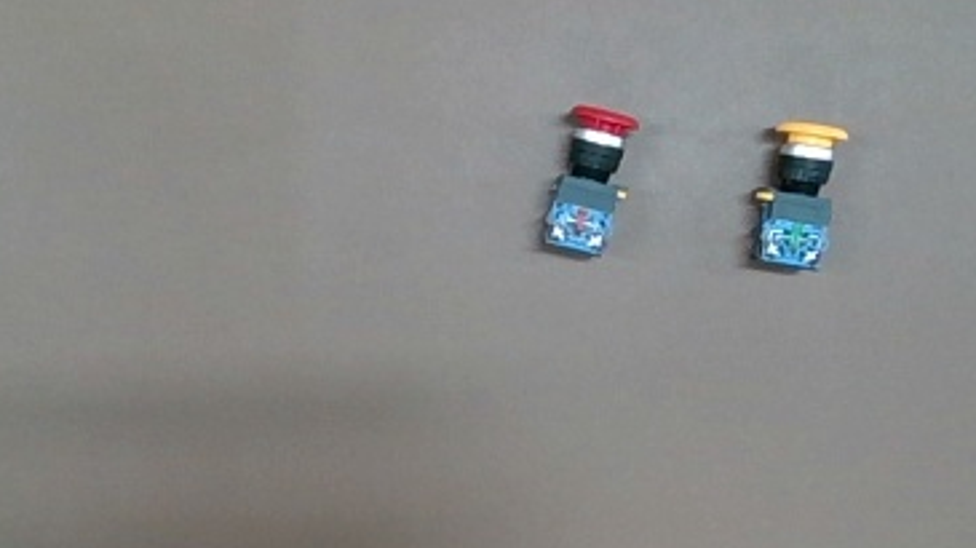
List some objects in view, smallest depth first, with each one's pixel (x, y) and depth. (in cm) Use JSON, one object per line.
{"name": "small blue electronic component", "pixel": [795, 220], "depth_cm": 56.0}
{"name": "small blue electronic component", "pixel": [581, 215], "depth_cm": 56.4}

